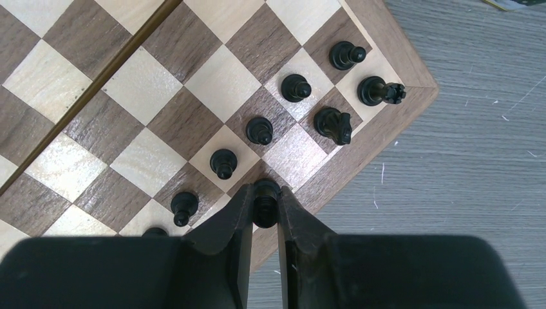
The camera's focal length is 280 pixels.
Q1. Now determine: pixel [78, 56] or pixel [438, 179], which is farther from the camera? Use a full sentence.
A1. As for pixel [78, 56] and pixel [438, 179], the farther away is pixel [438, 179].

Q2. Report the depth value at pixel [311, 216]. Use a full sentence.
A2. In this image, the depth of pixel [311, 216] is roughly 9.8 centimetres.

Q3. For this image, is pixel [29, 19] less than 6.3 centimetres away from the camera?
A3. No

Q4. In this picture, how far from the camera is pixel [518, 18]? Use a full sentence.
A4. The distance from the camera to pixel [518, 18] is 20.0 centimetres.

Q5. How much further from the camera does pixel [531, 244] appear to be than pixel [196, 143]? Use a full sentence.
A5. In this image, pixel [531, 244] is behind pixel [196, 143] by roughly 10.8 centimetres.

